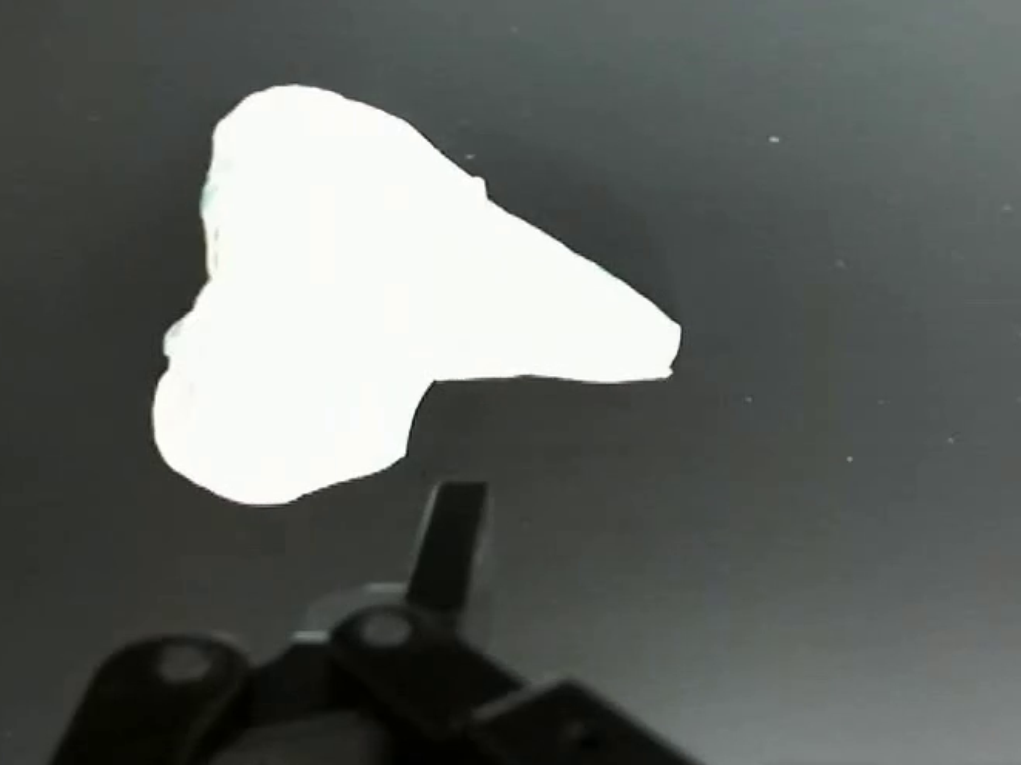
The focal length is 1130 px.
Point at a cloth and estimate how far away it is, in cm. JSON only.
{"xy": [321, 303], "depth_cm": 46.3}
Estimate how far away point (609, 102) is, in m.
0.443
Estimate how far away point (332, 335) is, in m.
0.476
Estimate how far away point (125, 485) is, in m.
0.517
